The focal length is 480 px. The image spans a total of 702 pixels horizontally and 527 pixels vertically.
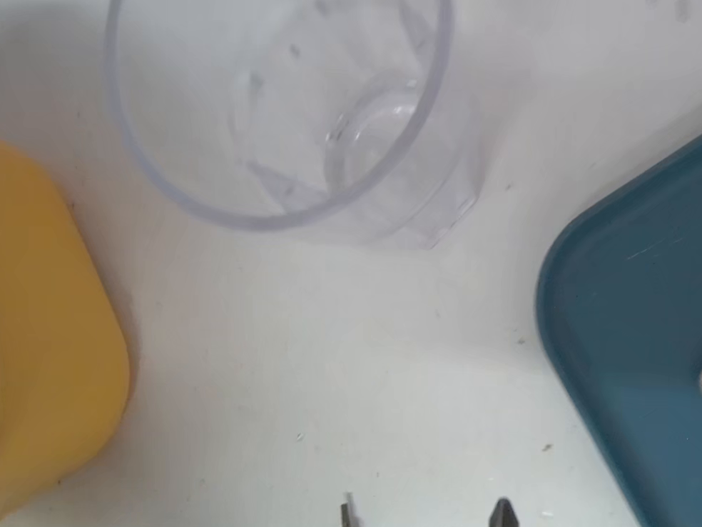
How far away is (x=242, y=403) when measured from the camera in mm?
210

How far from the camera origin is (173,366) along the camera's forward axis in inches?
8.79

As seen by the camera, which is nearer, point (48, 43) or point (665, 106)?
point (665, 106)

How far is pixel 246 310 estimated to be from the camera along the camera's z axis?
0.704 ft

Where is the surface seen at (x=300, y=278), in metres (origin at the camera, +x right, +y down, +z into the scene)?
(-0.018, 0.006, 0.208)

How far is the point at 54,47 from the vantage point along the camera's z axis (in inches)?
10.42

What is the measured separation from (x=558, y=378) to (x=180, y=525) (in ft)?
0.545

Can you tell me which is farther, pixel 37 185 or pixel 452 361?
pixel 37 185

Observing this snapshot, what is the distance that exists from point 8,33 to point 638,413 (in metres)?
0.321

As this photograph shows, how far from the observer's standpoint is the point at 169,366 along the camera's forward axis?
22.4cm

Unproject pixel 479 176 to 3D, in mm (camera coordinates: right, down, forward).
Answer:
(52, -32, 186)

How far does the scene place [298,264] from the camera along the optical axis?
20.9 centimetres

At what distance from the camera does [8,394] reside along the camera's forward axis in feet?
0.569

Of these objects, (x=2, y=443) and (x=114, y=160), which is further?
(x=114, y=160)

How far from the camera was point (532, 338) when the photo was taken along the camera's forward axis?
0.171m

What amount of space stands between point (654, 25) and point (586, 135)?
0.047 meters

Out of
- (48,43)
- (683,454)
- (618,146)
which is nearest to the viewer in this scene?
(683,454)

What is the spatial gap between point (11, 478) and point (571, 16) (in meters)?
0.253

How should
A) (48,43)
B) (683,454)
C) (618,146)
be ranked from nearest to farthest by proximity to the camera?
(683,454) < (618,146) < (48,43)

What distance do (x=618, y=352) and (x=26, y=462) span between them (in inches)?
8.24

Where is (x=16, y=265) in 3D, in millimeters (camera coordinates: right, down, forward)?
(-110, 2, 193)

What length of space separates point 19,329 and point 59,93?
12.3 cm

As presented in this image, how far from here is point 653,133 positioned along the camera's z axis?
0.164 meters
